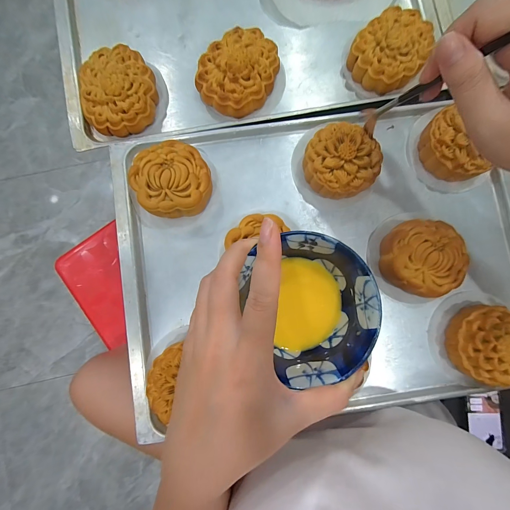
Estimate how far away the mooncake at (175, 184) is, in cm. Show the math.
Edge pixels: (127, 179), (212, 179)
Physical size ~ 8.7 cm
Size in pixels = 212 - 127 = 85 px
Focal length ~ 270 px
Distance from the camera = focal length * physical size / size in pixels = 270 * 8.7 / 85 = 27.6 cm
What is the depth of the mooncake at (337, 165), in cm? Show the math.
Edge pixels: (302, 160), (383, 160)
Physical size ~ 8.5 cm
Size in pixels = 383 - 302 = 81 px
Distance from the camera = focal length * physical size / size in pixels = 270 * 8.5 / 81 = 28.3 cm
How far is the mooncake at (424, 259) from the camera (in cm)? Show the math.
Edge pixels: (378, 258), (469, 259)
Physical size ~ 9.3 cm
Size in pixels = sqrt((469 - 378)**2 + (259 - 258)**2) = 91 px
Distance from the camera = focal length * physical size / size in pixels = 270 * 9.3 / 91 = 27.6 cm
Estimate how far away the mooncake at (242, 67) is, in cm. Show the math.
Edge pixels: (237, 26), (237, 118)
Physical size ~ 10.0 cm
Size in pixels = 118 - 26 = 92 px
Distance from the camera = focal length * physical size / size in pixels = 270 * 10.0 / 92 = 29.3 cm
